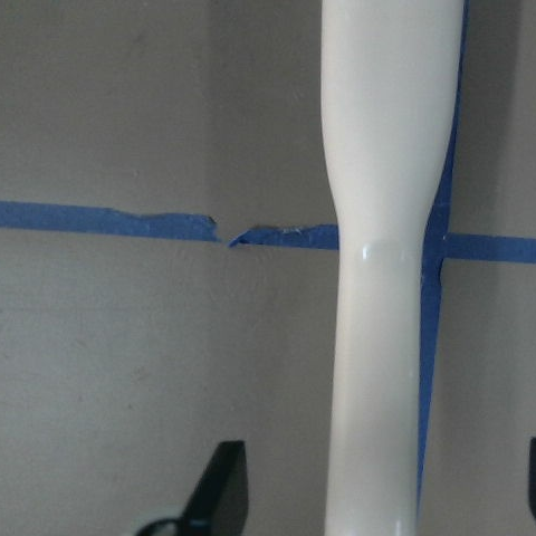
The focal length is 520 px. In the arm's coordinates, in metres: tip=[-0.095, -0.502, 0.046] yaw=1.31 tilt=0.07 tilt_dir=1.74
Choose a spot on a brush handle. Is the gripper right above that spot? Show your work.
Brush handle: at (391, 50)
Where the gripper would land: (386, 456)
Error right in the picture ≈ 0.001 m
Error up in the picture ≈ 0.116 m
Picture right, in the arm's axes = (cos(yaw), sin(yaw)) = (cos(1.31), sin(1.31)) = (0.258, 0.966)
Picture up, in the arm's axes = (-sin(yaw), cos(yaw)) = (-0.966, 0.258)
Move = error right × picture right + error up × picture up = 0.001 × (0.258, 0.966) + 0.116 × (-0.966, 0.258) = (-0.112, 0.031) m
New position = tip + move = (-0.095, -0.502) + (-0.112, 0.031) = (-0.207, -0.471) m
Length of the move = √((-0.112)² + 0.031²) = 0.116 m
Lined up (within 0.02 m)? 0.116 ≥ 0.02, so no
